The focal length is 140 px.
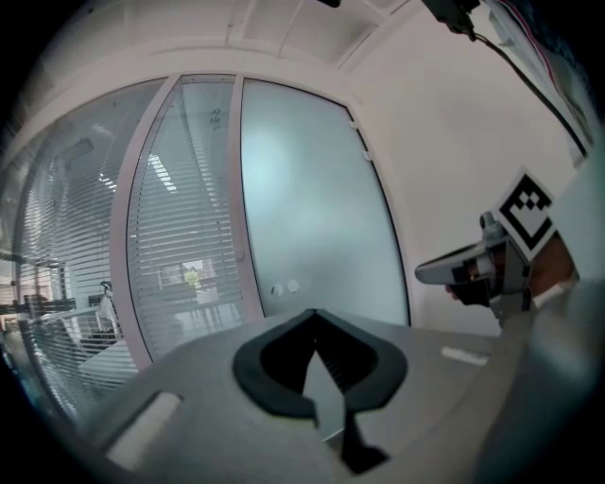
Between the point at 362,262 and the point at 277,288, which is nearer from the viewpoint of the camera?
the point at 277,288

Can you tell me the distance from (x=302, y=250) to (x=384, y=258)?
1.579ft

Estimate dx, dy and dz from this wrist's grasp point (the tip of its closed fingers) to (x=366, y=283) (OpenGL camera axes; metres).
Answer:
(0.275, -0.163, -0.525)

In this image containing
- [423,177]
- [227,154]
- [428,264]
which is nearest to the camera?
[428,264]

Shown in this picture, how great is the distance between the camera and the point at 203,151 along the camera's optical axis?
41.5 centimetres

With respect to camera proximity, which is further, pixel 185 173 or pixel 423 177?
pixel 423 177

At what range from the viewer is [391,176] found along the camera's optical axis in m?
0.912

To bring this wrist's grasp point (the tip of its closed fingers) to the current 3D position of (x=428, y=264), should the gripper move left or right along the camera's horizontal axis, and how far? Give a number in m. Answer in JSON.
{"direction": "right", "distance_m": 0.153}

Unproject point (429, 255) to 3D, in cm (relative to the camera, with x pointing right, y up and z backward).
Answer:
(84.5, -12.3, -79.9)

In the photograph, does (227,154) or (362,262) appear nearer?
(227,154)

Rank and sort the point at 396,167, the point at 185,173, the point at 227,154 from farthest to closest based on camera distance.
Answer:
the point at 396,167
the point at 227,154
the point at 185,173

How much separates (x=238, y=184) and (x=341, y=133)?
0.781 m

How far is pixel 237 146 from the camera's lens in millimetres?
466

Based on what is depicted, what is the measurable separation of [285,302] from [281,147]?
0.653 meters

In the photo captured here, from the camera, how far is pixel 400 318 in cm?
70.5

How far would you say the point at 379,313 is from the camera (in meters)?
0.637

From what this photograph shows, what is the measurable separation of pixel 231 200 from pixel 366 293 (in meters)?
0.689

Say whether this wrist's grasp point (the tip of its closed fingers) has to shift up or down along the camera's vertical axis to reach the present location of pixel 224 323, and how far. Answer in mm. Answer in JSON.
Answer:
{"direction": "down", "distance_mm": 208}

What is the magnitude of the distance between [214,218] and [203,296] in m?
0.242

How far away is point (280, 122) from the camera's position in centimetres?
61.7

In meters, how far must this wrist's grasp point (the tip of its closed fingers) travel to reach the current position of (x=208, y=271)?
0.405

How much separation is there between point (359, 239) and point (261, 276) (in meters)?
0.478

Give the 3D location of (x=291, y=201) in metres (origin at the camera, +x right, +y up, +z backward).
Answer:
(-0.062, 0.145, -0.557)

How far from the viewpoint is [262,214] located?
1.636ft

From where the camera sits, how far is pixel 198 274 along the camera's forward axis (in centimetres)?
35.8

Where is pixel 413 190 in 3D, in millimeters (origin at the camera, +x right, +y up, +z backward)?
(761, 340, -851)

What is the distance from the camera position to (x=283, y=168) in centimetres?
56.9
